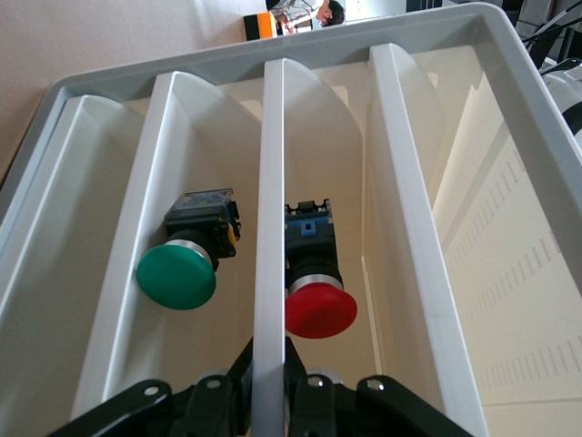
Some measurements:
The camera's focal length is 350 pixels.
Q1. Estimate the camera's range to the spot at (x=215, y=391). Use cm.
A1. The spot at (x=215, y=391) sits 11.0 cm from the camera.

Q2. How far back is the spot at (x=331, y=104) relative to the spot at (x=144, y=273), as seen by the camera? Use cm.
A2. Along the viewing axis, the spot at (x=331, y=104) lies beyond the spot at (x=144, y=273) by 7.0 cm.

Q3. Looking at this photo, what's the depth of the spot at (x=472, y=94)? Use cm.
A3. Looking through the camera, the spot at (x=472, y=94) is about 22.3 cm away.

